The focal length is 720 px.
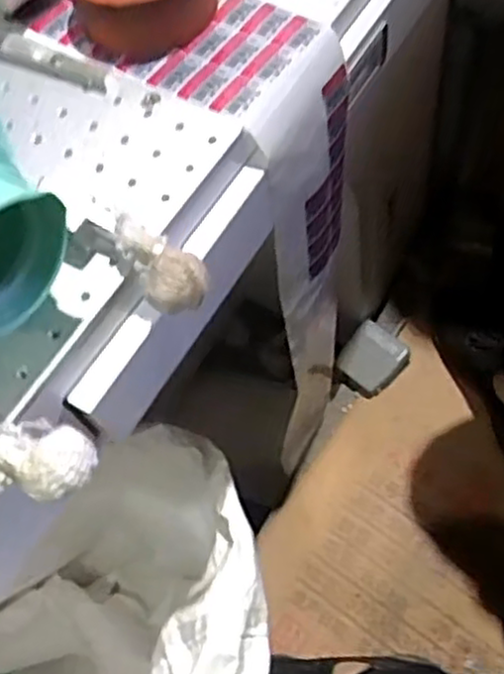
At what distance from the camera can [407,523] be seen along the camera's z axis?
0.88 metres

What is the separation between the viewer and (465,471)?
0.89 meters

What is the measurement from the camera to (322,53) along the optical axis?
47.8 cm

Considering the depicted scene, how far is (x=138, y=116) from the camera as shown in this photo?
0.45m

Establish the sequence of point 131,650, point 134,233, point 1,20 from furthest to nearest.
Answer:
1. point 131,650
2. point 1,20
3. point 134,233

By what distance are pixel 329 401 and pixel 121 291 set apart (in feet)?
1.89

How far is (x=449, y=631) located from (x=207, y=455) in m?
0.34

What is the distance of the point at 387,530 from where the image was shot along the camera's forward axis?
2.877ft

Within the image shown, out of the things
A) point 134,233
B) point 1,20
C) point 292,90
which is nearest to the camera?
point 134,233

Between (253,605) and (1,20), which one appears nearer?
(1,20)

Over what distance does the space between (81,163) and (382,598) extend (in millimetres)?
624

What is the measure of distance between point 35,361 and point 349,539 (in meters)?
0.58

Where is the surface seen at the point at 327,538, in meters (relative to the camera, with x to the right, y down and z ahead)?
(0.091, 0.236, 0.878)

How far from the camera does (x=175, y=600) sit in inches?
31.58

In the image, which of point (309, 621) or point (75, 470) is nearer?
point (75, 470)

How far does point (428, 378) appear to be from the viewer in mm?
944

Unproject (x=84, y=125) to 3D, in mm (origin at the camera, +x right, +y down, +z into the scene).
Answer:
(-105, -134, 453)

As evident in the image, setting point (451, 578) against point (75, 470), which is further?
point (451, 578)

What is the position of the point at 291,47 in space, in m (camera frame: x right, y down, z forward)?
(0.026, -0.197, 0.470)

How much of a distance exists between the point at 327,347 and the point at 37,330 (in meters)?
0.59

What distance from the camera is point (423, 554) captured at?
86.2 centimetres

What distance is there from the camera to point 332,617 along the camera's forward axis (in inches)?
33.07

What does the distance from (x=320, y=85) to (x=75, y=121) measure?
0.16 m
